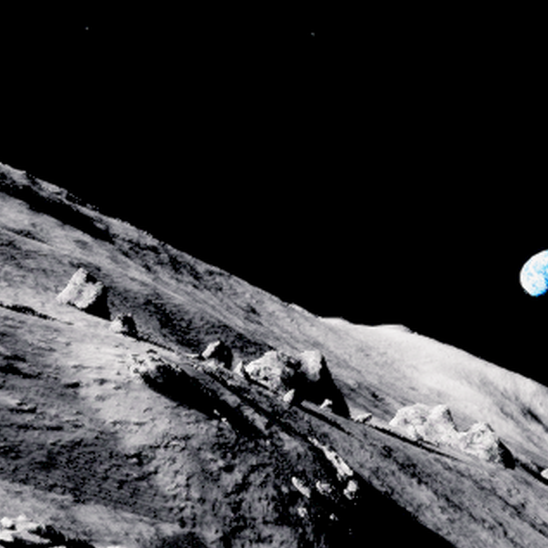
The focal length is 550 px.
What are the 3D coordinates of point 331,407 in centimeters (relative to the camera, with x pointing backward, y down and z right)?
(-6251, 1525, 596)

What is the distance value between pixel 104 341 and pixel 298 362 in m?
39.3

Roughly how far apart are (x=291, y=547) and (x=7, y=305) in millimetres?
25239

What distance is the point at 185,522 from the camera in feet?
49.9

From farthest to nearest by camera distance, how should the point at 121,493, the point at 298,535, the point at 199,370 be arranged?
the point at 199,370, the point at 298,535, the point at 121,493

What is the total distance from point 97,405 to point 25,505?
36.3 feet

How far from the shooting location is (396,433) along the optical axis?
80.9 metres

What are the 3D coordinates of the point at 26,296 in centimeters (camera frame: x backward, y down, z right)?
(-5606, 261, -2667)

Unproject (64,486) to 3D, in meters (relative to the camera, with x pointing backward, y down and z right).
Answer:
(-12.25, 5.11, -5.00)

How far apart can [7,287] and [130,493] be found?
4945cm

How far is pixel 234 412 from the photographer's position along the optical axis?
29299 mm

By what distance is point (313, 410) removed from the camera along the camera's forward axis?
2090 inches

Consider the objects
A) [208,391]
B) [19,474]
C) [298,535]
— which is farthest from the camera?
[208,391]

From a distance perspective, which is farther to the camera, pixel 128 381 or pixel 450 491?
pixel 450 491

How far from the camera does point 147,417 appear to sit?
21370 mm

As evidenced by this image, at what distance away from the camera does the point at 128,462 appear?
16.8 metres

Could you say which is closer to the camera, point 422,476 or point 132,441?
point 132,441

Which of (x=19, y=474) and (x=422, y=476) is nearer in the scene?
(x=19, y=474)

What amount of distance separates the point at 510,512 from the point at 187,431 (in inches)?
1753

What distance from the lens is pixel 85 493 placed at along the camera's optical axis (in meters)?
12.7

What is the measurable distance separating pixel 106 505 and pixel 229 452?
10414 mm

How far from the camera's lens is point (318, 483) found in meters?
24.2

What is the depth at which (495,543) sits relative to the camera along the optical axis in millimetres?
38960
